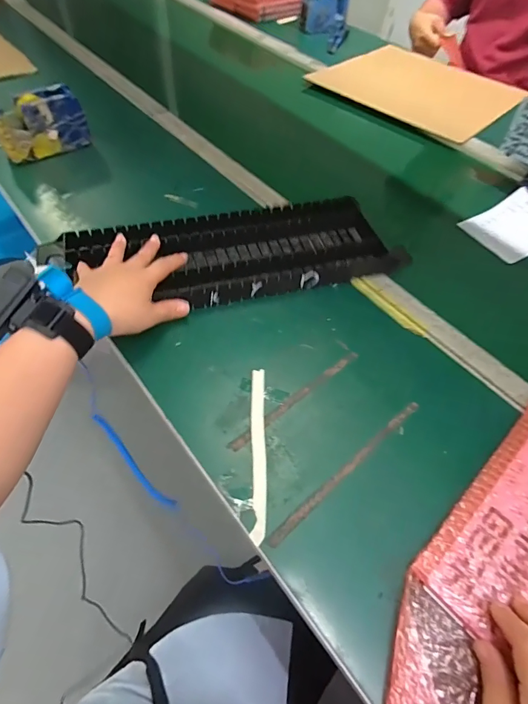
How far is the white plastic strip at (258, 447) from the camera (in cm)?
38.3
